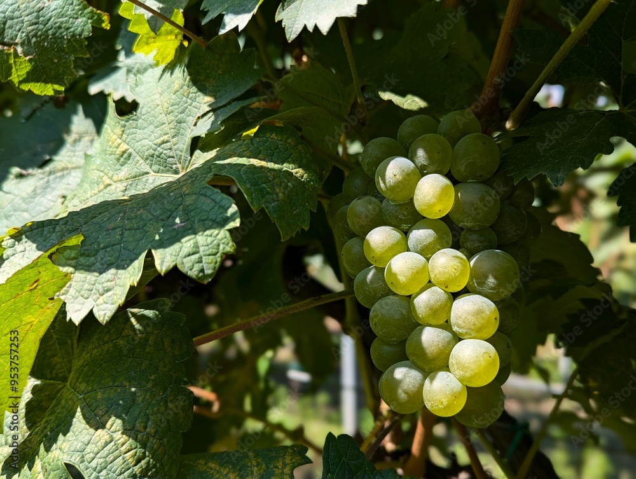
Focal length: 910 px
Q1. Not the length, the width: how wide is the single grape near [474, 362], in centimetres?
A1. 1.5

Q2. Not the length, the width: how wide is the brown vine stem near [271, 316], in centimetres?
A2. 0.3

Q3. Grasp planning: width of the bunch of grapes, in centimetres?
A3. 5.9

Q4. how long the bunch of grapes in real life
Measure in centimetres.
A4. 9.9

